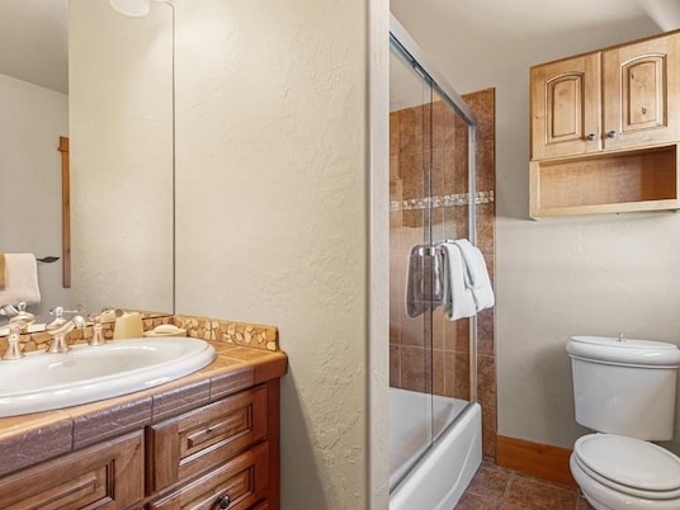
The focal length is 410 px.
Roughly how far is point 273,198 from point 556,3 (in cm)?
188

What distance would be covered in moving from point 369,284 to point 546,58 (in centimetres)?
191

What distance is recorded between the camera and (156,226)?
4.52 feet

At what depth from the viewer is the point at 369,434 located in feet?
3.44

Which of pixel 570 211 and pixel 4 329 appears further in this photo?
pixel 570 211

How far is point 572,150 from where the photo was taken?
1.98 m

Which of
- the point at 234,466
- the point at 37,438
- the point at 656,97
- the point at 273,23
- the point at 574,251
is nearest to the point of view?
the point at 37,438

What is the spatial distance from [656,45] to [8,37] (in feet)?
7.75

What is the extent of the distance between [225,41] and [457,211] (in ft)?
4.70

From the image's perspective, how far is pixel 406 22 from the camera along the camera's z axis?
2457 mm

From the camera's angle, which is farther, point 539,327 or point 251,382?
point 539,327

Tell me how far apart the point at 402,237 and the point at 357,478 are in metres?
0.94

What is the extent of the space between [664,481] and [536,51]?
2.02 meters

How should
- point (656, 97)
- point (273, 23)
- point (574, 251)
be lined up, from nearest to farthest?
1. point (273, 23)
2. point (656, 97)
3. point (574, 251)

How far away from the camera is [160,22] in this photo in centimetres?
139

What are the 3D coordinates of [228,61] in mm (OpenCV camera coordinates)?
(-338, -588, 1252)

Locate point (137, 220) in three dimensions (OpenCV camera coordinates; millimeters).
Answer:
(-685, -118, 1373)

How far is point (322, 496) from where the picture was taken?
3.60 ft

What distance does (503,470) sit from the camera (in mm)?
2266

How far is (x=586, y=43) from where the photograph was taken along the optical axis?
215 cm

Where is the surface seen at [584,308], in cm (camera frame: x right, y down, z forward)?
(123, 27, 215)

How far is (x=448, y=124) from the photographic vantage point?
2.11m

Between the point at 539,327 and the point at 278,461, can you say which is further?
the point at 539,327
